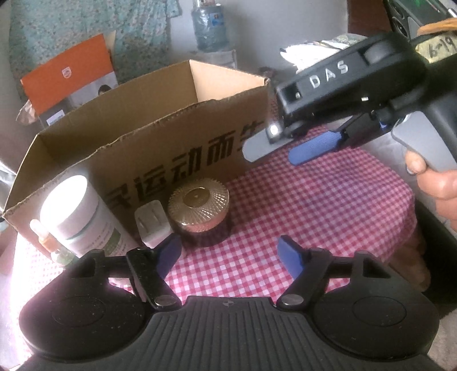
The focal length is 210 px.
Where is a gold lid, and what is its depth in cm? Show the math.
Location: (199, 205)
Edges: (173, 220), (227, 190)
Span in the image = sqrt((227 - 173)^2 + (220 - 190)^2) = 62 px
True span: about 5.3 cm
Depth = focal length * true span / span in the image = 210 * 5.3 / 62 = 18.0 cm
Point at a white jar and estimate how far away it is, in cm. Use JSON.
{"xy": [73, 213], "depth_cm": 10.8}
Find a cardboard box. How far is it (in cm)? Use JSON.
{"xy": [180, 123], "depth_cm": 16.8}
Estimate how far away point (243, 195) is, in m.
0.233
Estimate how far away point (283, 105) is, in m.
0.096
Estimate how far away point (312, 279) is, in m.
0.074
